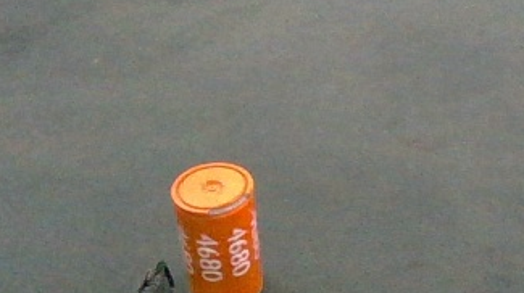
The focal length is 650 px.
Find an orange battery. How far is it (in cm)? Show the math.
Pixel: (220, 239)
Opposite edges: (182, 242), (259, 235)
Span in pixels = sqrt((259 - 182)^2 + (242 - 235)^2) = 77 px
Actual span: about 4.3 cm
Distance from the camera = focal length * actual span / span in pixels = 650 * 4.3 / 77 = 36.3 cm
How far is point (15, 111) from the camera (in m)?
0.60
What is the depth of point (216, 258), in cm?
36.1
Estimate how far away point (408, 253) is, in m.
0.44
